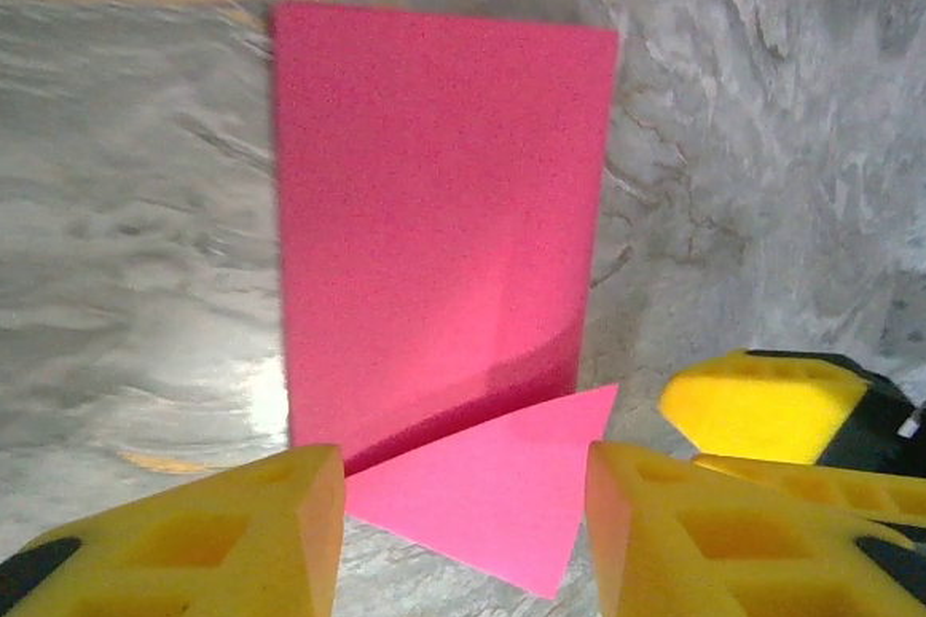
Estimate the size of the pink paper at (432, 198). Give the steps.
Real size ≈ 9.9 cm
Edges: (412, 449), (447, 16)
Size in pixels = sqrt((447 - 412)^2 + (449 - 16)^2) = 434 px
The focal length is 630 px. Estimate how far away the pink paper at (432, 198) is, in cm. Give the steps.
Depth = focal length * real size / size in pixels = 630 * 9.9 / 434 = 14.4 cm
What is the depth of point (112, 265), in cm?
9.5
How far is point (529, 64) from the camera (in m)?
0.145
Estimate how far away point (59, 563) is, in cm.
6.0
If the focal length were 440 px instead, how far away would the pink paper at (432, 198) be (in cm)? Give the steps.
Depth = focal length * real size / size in pixels = 440 * 9.9 / 434 = 10.0 cm
